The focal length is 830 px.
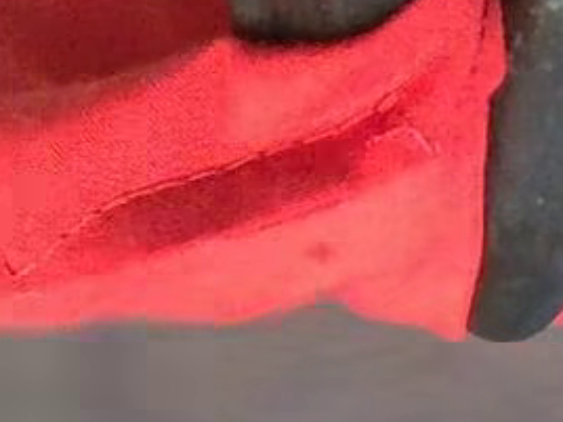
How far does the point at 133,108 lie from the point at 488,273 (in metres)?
0.036

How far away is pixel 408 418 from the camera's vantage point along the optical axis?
1.302ft

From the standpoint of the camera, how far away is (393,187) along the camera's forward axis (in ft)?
0.225

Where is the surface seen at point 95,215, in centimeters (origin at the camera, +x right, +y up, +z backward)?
(-1.4, 0.0, -6.4)

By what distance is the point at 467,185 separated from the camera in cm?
6.8

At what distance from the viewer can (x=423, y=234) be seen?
75 mm

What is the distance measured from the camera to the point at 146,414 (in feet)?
1.358

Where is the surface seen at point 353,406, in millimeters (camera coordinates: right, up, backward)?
(35, -96, -396)

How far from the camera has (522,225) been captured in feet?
0.222

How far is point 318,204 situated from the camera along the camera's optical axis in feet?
0.205

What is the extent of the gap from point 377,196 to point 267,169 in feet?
0.039

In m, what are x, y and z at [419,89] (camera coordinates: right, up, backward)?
(0.010, 0.009, -0.061)

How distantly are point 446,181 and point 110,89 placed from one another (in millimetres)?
27

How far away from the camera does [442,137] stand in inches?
2.50

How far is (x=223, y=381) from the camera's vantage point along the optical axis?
39.7 cm
